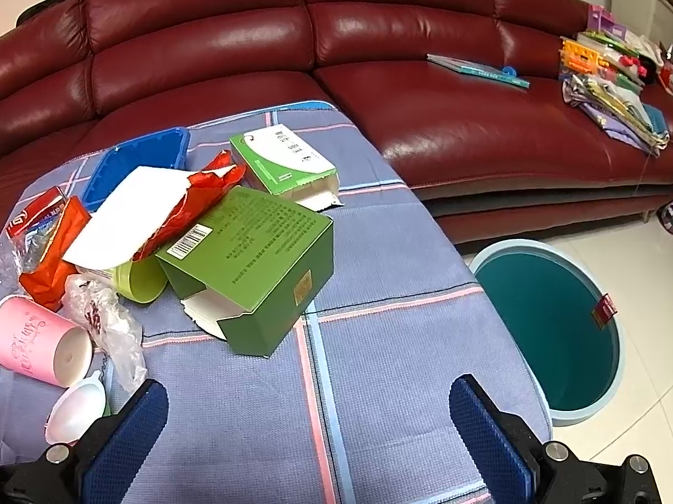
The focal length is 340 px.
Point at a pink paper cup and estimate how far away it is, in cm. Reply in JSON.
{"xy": [39, 344], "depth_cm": 19.9}
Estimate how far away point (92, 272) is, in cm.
25.3
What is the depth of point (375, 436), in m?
0.21
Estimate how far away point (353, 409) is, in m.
0.22
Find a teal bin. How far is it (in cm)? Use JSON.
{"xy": [543, 296], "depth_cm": 39.7}
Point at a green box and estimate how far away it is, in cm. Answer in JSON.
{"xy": [250, 266], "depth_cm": 22.0}
